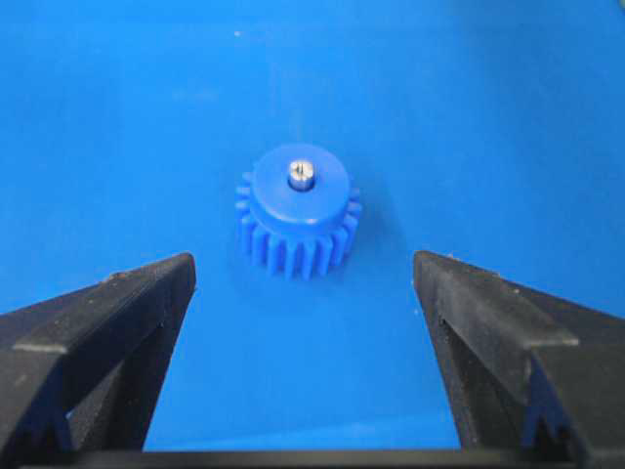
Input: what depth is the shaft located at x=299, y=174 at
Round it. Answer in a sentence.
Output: The photo places the shaft located at x=299, y=174 at a depth of 0.31 m.
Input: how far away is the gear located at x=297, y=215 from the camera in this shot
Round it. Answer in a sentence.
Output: Along the camera's viewing axis, the gear located at x=297, y=215 is 0.30 m out.
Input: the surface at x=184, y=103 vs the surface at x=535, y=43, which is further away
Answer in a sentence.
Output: Looking at the surface at x=184, y=103 and the surface at x=535, y=43, the one further back is the surface at x=535, y=43.
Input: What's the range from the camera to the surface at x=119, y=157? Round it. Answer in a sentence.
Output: The surface at x=119, y=157 is at a depth of 0.36 m.
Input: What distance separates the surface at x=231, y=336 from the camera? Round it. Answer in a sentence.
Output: The z-distance from the camera to the surface at x=231, y=336 is 0.31 m.
